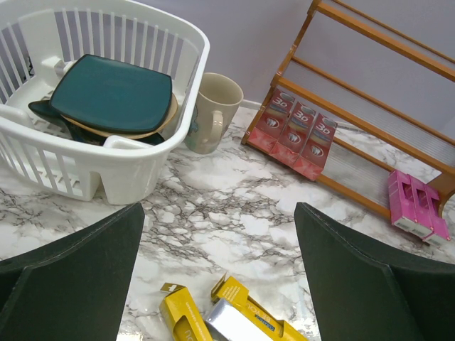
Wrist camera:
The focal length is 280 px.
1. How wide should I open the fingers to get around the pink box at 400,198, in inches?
Close to 1.9in.
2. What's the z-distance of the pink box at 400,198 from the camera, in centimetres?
60.1cm.
